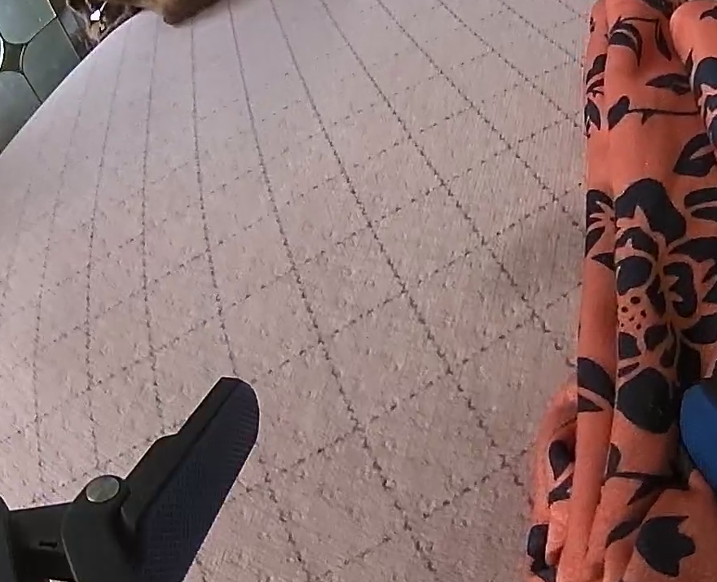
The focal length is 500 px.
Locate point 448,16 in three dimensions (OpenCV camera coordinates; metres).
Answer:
(0.050, -0.170, 0.274)

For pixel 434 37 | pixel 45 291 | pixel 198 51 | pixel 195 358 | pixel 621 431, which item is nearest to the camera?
pixel 621 431

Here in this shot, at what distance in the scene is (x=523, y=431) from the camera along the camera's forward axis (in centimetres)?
14.0

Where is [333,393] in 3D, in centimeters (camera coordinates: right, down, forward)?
(-0.9, 3.4, 16.2)

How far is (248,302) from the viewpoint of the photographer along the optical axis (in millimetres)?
191

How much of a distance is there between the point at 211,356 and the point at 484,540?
11.4 centimetres

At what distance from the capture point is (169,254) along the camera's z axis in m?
0.218

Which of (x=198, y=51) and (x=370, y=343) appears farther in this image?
(x=198, y=51)

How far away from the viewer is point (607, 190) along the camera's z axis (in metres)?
0.143

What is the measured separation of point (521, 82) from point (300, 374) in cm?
17.4

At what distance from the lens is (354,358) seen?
16.7cm

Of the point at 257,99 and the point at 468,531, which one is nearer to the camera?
the point at 468,531

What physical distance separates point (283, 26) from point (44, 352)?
0.850 ft

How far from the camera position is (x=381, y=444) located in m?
0.149

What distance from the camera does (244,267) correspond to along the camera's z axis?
0.202 metres

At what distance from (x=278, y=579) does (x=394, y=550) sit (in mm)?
37

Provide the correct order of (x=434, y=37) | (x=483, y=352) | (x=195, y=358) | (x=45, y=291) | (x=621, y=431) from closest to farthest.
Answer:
(x=621, y=431)
(x=483, y=352)
(x=195, y=358)
(x=45, y=291)
(x=434, y=37)

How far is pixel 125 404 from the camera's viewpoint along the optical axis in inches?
7.07

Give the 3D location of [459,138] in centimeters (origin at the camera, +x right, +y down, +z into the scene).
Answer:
(4.4, -6.7, 21.1)

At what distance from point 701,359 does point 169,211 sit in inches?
9.07

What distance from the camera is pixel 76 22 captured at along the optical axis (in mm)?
673

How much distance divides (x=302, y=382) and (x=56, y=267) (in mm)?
167
